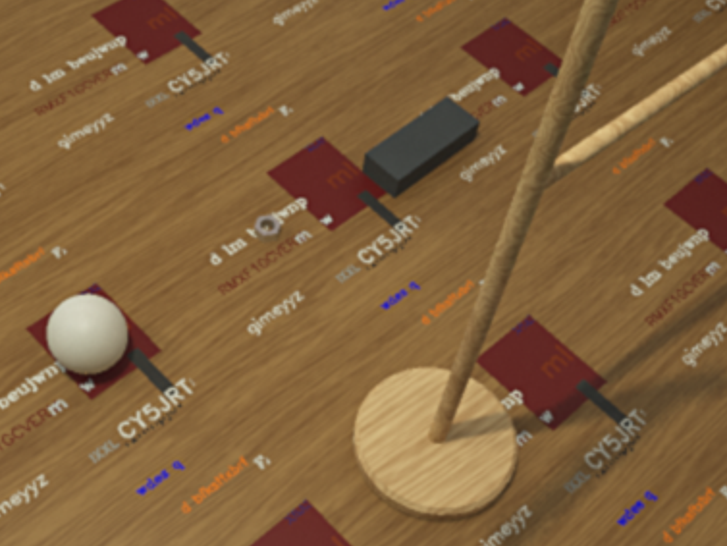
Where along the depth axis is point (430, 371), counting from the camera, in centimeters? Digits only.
68.1
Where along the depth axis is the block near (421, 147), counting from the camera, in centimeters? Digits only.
78.2
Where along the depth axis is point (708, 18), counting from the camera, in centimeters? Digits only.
92.9
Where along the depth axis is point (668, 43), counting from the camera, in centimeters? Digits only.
90.5
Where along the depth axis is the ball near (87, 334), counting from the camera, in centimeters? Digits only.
63.3
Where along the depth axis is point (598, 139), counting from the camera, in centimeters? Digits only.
47.9
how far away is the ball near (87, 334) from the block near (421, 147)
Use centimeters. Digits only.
28.1
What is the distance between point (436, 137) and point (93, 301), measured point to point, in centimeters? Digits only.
28.2
